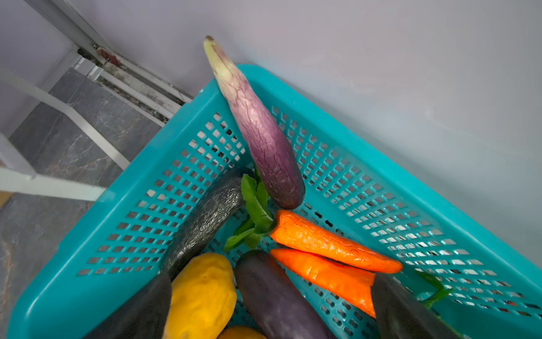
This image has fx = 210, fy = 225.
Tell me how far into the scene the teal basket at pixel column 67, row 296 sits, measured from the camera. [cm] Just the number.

16.2

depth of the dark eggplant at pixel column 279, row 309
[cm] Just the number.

19.0

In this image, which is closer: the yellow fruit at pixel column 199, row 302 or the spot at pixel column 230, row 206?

yellow fruit at pixel column 199, row 302

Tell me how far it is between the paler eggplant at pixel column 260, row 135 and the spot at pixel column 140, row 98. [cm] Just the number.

25.0

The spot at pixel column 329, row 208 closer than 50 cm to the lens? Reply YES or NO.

YES

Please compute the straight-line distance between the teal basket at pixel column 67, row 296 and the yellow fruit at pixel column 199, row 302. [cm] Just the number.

9.8

